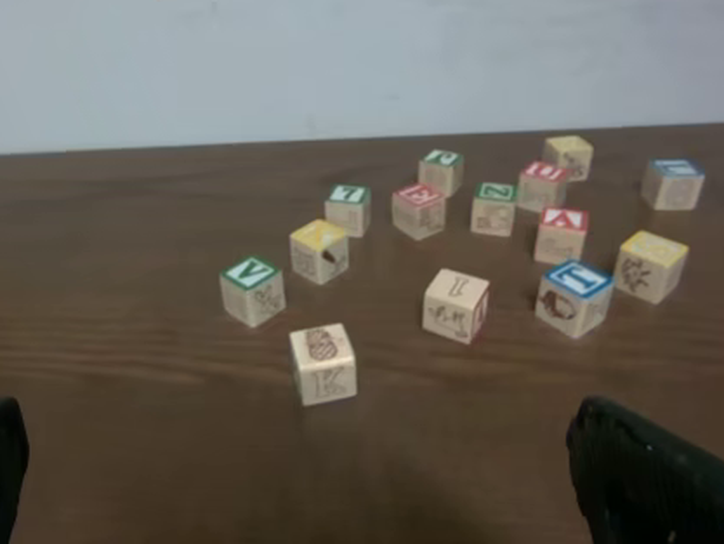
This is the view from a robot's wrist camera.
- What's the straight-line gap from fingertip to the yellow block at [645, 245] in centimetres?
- 34.3 centimeters
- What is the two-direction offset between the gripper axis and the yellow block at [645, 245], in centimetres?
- 22.3 centimeters to the right, 9.2 centimeters down
